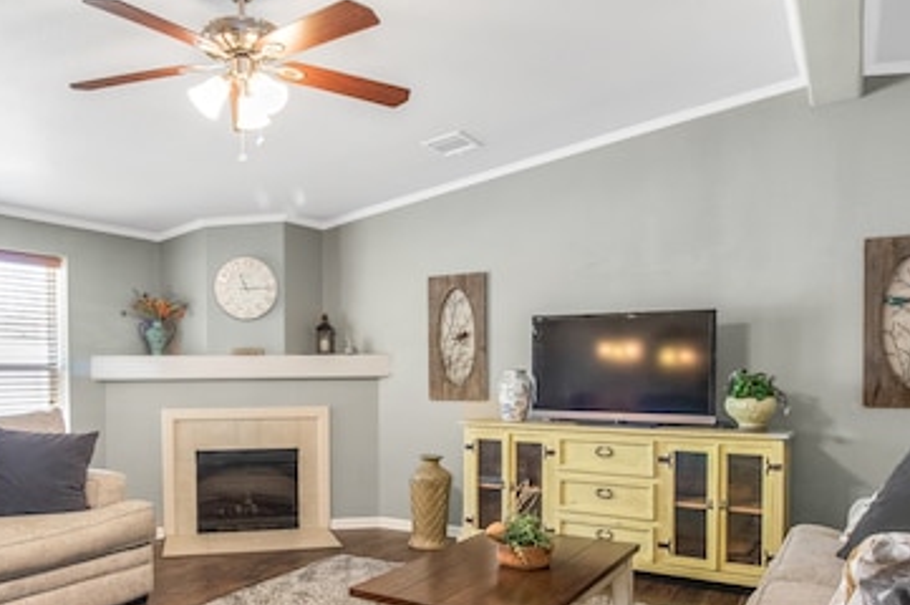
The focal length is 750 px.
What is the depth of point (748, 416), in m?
3.931
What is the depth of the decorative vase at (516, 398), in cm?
473.8
